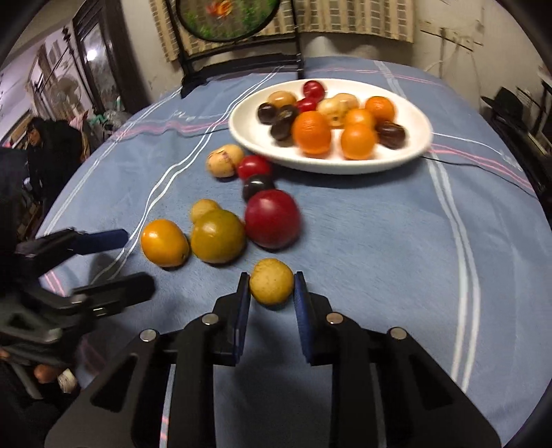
[request] If the wrist rolled 180 degrees so the camera is upside down, would the yellow fruit at [165, 246] show up to the left or right of the orange at [311, 131]?
[reply] Right.
[request] To crop away whatever lies beyond the yellow fruit at [165, 246], on the side opposite the orange at [311, 131], which edge of the image would you trim, left or right?
[reply] Left.
[request] After rotating the image 180 degrees, would the orange at [311, 131] be shown higher than the yellow fruit at [165, 246]?
[reply] No.
